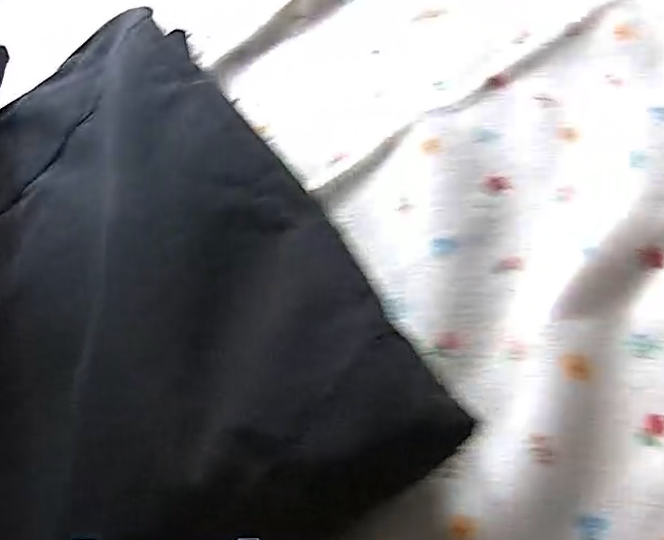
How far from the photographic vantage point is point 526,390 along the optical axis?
143 mm

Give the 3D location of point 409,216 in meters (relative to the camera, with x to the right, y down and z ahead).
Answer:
(0.023, -0.016, 0.185)

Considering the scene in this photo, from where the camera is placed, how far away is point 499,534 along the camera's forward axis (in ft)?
0.42

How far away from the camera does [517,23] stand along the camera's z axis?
0.666ft

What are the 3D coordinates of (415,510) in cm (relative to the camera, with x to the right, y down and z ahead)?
(2.1, 5.4, 14.0)

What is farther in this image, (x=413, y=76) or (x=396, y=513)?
(x=413, y=76)

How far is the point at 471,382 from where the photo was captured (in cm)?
15.1

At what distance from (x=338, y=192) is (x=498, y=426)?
0.09 m

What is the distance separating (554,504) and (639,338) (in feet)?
0.14

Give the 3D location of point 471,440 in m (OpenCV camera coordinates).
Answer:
(0.034, 0.038, 0.143)

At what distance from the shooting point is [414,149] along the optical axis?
0.20 meters

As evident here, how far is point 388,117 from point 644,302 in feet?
0.34

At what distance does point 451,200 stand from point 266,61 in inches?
4.77

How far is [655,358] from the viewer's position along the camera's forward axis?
131 millimetres

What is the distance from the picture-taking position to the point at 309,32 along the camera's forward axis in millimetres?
256

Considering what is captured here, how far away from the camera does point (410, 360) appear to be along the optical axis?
0.14m

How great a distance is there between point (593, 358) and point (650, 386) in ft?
0.05

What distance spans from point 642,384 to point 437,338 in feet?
0.18

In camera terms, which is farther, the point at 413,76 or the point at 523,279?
the point at 413,76

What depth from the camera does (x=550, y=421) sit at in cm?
13.6
